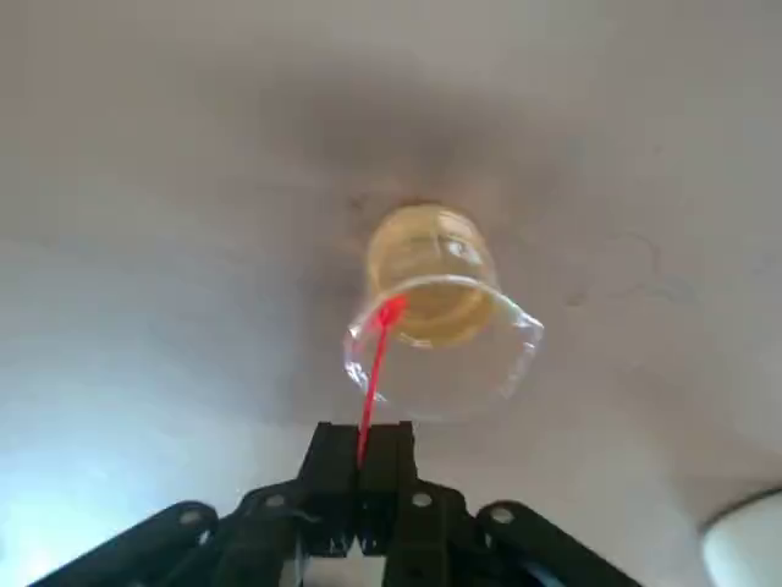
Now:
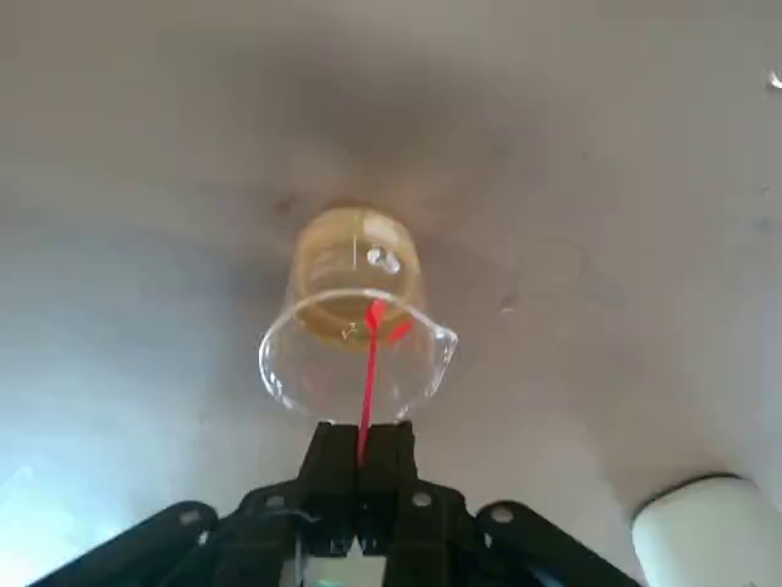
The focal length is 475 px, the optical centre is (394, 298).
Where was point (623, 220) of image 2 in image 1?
[697, 213]
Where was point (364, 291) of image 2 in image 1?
[450, 277]
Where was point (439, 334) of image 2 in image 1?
[522, 323]
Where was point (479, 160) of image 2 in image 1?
[550, 156]
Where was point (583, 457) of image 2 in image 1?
[652, 464]
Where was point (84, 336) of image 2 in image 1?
[161, 341]
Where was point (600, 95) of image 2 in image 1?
[674, 87]
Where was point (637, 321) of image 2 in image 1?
[710, 317]
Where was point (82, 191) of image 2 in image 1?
[168, 198]
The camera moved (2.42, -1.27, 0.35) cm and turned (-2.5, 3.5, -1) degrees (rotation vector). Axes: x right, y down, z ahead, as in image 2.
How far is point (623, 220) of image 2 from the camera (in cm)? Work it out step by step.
In image 1: (697, 213)
Lens distortion: small
Without the rotation = (697, 213) rotated by (2.5, -3.5, 1) degrees = (662, 200)
Parallax in x = 662 - 623 = 39 px
Pixels from centre = 662 - 394 = 268 px
Depth = (focal length * move right - pixels from centre * move ahead) / parallax = (475 * 2.42 - 268 * 0.35) / 39 = (1149.5 - 93.8) / 39 = 1055.7 / 39 = 27.1 cm
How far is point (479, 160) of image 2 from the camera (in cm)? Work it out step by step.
In image 1: (550, 156)
Lens distortion: small
Without the rotation = (550, 156) rotated by (2.5, -3.5, 1) degrees = (523, 138)
Parallax in x = 523 - 479 = 44 px
Pixels from centre = 523 - 394 = 129 px
Depth = (focal length * move right - pixels from centre * move ahead) / parallax = (475 * 2.42 - 129 * 0.35) / 44 = (1149.5 - 45.15) / 44 = 1104.35 / 44 = 25.1 cm
